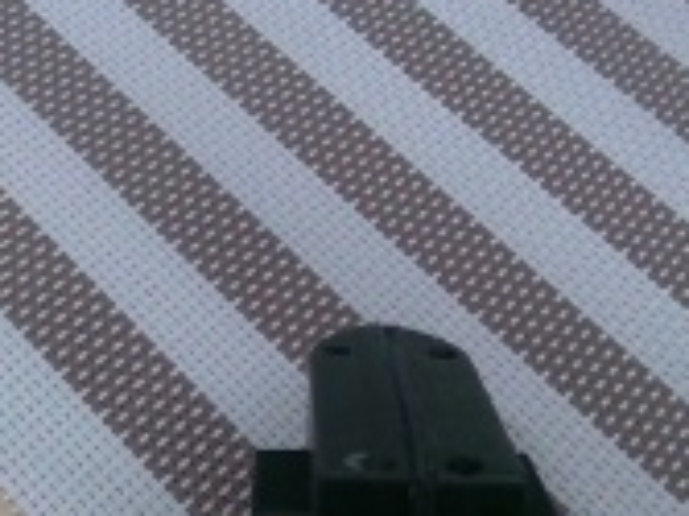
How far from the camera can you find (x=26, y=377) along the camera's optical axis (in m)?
0.11

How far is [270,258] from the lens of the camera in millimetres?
125

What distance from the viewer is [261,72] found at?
0.14 metres

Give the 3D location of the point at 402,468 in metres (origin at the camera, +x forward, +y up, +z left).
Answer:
(0.072, -0.017, -0.005)

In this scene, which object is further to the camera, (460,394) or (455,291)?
(455,291)

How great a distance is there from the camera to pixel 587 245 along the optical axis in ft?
0.43

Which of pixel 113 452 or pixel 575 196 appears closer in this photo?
pixel 113 452

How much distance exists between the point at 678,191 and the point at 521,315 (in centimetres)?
3.3

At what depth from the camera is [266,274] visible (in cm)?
12.3

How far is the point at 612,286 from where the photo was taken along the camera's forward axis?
129 millimetres

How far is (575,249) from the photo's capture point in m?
0.13

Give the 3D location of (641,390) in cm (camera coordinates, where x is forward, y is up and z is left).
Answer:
(12.3, -1.8, -4.0)

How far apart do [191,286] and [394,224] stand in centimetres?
3.0

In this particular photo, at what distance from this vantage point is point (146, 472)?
110 mm

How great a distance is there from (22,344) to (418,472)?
0.07 m

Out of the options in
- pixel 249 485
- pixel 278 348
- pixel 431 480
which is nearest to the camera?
pixel 431 480

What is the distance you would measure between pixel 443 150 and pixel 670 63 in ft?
0.14

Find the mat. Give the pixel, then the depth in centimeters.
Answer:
[348,88], 13.9 centimeters
